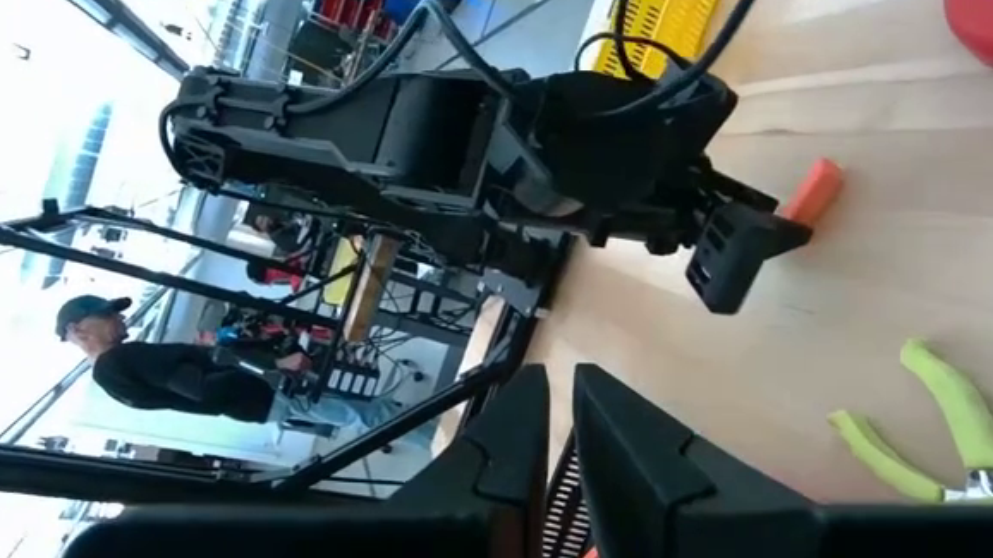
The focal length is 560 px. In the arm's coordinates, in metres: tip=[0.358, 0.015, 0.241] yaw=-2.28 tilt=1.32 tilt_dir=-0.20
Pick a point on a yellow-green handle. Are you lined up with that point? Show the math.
Yellow-green handle: pixel (980, 440)
Going straight down, the gripper lands: right of the picture
Error right in the picture ≈ -0.029 m
Error up in the picture ≈ 0.044 m
Picture right, in the arm's axes = (cos(yaw), sin(yaw)) = (cos(-2.28), sin(-2.28)) = (-0.651, -0.759)
Picture up, in the arm's axes = (-sin(yaw), cos(yaw)) = (0.759, -0.651)
Move = error right × picture right + error up × picture up = -0.029 × (-0.651, -0.759) + 0.044 × (0.759, -0.651) = (0.052, -0.007) m
Goal = tip + move = (0.358, 0.015) + (0.052, -0.007) = (0.410, 0.008) m
Length of the move = √(0.052² + (-0.007)²) = 0.052 m
Lined up (within 0.02 m)? 0.052 ≥ 0.02, so no
